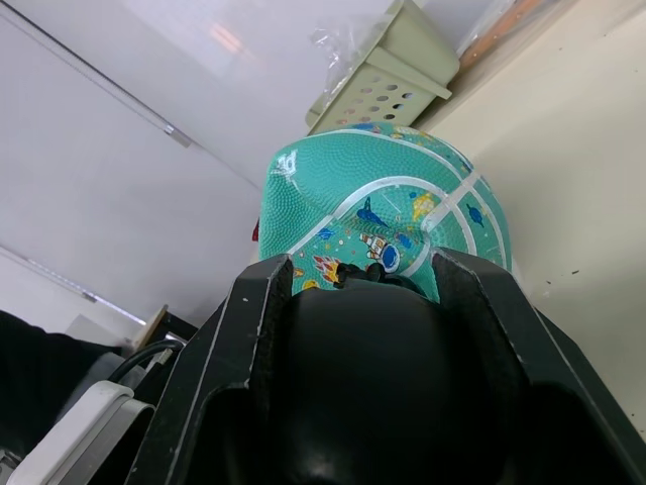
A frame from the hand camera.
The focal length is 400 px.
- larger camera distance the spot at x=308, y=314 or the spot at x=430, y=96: The spot at x=430, y=96.
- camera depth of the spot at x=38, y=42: 97.6 cm.
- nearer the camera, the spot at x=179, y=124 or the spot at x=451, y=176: The spot at x=451, y=176.
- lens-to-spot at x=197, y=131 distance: 101.7 cm.
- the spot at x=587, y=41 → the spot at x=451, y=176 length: 24.3 cm.
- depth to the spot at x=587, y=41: 31.9 cm.
